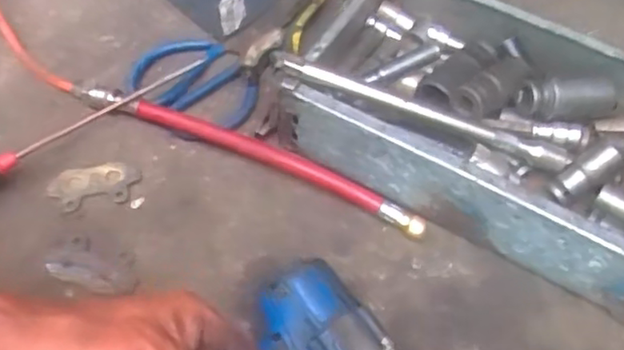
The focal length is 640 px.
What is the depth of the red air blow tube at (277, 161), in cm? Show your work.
Edges: (74, 85), (425, 229)
Physical size: about 32.1 cm
Apparent size = sqrt((425 - 74)^2 + (229 - 85)^2) = 379 px
Depth = focal length * physical size / apparent size = 640 * 32.1 / 379 = 54.2 cm
